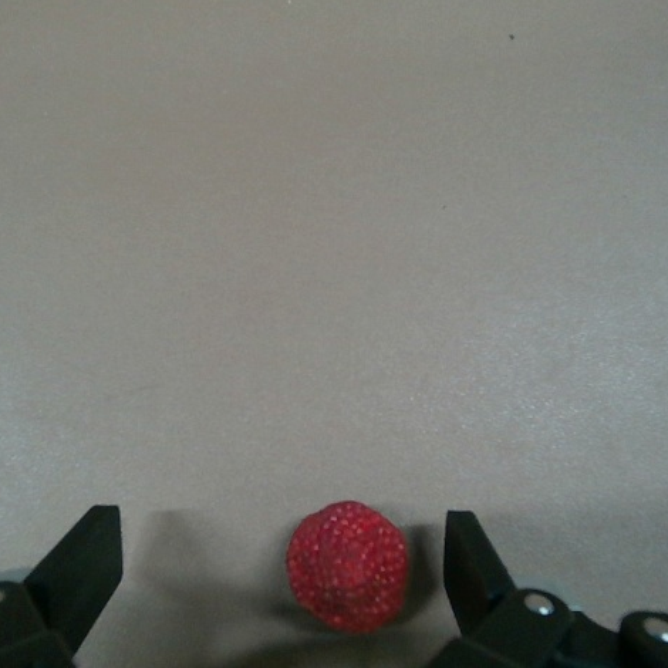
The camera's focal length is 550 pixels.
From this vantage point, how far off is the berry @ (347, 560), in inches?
Around 5.4 inches

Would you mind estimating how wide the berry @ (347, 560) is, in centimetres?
Around 3.3 centimetres

